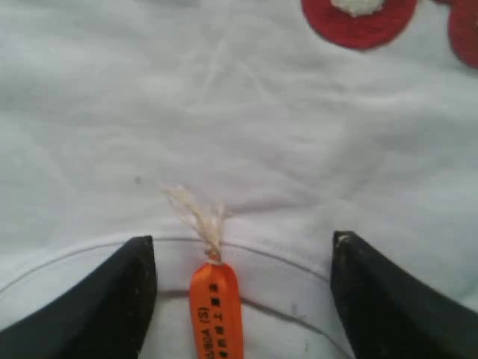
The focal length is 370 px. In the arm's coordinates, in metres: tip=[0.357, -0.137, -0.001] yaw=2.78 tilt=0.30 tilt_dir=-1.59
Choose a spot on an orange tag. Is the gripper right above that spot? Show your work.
Orange tag: at (214, 307)
Spot straight below the gripper: (246, 245)
Gap right in the picture ~ -0.010 m
Gap up in the picture ~ -0.017 m
Picture right, in the arm's axes = (cos(yaw), sin(yaw)) = (cos(2.78), sin(2.78)) = (-0.935, 0.354)
Picture up, in the arm's axes = (-sin(yaw), cos(yaw)) = (-0.354, -0.935)
Move = gap right * picture right + gap up * picture up = -0.010 * (-0.935, 0.354) + (-0.017) * (-0.354, -0.935) = (0.015, 0.012) m
Target = tip + move = (0.357, -0.137) + (0.015, 0.012) = (0.372, -0.125) m
Distance to move = sqrt(0.015**2 + 0.012**2) = 0.019 m
Lined up (within 0.02 m)? 0.019 < 0.02, so yes
